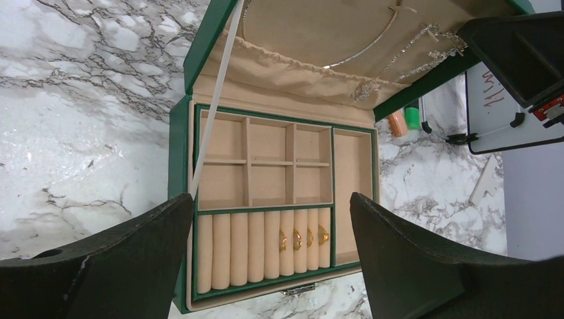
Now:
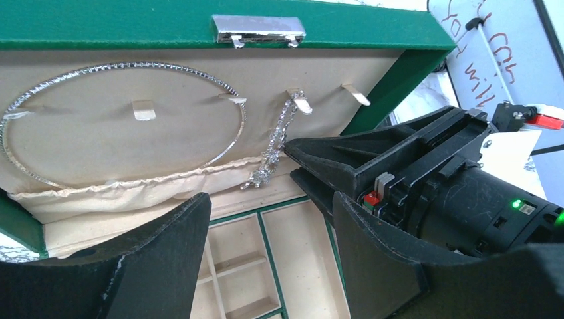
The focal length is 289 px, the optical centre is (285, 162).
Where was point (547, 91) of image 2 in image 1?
hidden
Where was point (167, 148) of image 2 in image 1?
[322, 38]
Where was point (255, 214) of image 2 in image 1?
[329, 127]
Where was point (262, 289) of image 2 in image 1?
[320, 187]
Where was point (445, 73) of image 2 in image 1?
[461, 76]
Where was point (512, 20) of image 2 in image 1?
hidden
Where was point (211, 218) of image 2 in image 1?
[299, 117]
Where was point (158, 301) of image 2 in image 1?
on the gripper
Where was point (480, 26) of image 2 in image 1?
hidden
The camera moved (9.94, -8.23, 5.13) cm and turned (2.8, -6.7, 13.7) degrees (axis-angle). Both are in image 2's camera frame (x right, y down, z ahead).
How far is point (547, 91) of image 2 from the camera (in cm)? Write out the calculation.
Same point in image 1: hidden, so can't triangulate
Estimated depth ≈ 30.2 cm
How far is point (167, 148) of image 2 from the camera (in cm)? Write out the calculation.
Same point in image 1: (322, 38)
Lens distortion: small
Corrected for the turn = (322, 38) rotated by (-2.8, 6.7, -13.7) degrees = (327, 43)
Disparity in x = 327 - 167 = 160 px
Pixels from centre = 327 - 285 = 42 px
Depth = (focal length × move right - pixels from centre × move ahead) / disparity = (289 × 9.94 - 42 × 5.13) / 160 = (2872.66 - 215.46) / 160 = 2657.2 / 160 = 16.6 cm
